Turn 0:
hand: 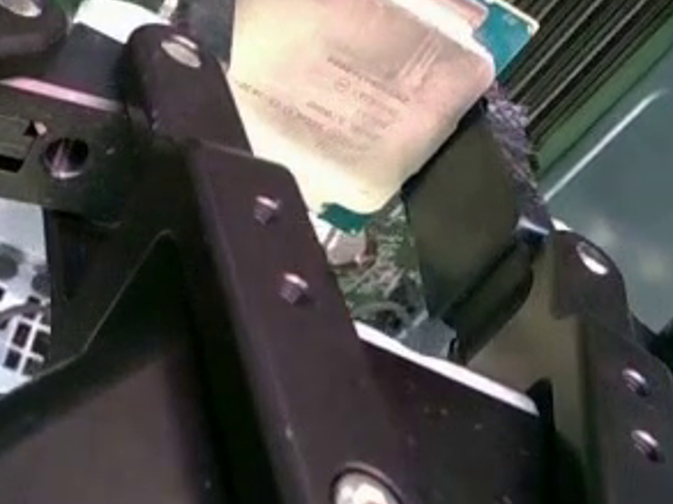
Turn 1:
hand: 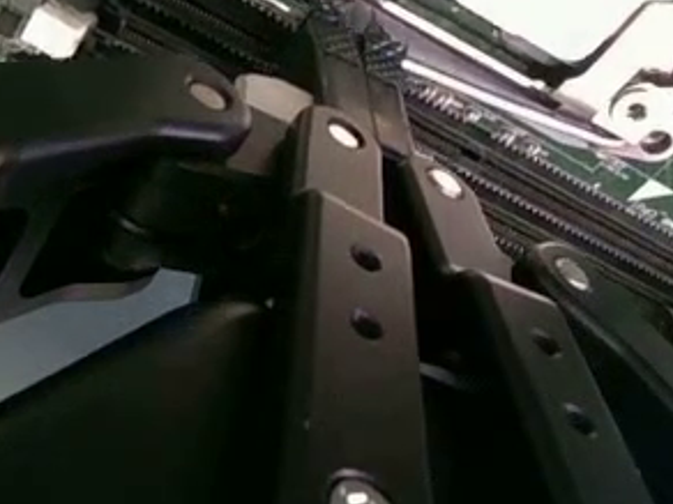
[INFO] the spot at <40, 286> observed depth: 10.0 cm
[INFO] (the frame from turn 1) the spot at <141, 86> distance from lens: 10.4 cm
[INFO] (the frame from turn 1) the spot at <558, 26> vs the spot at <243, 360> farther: The spot at <558, 26>
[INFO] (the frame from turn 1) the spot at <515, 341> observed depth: 9.3 cm
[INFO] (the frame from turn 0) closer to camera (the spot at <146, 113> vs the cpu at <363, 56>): The spot at <146, 113>
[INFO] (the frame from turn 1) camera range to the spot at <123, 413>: 7.2 cm
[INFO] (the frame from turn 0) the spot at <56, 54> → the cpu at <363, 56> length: 5.4 cm
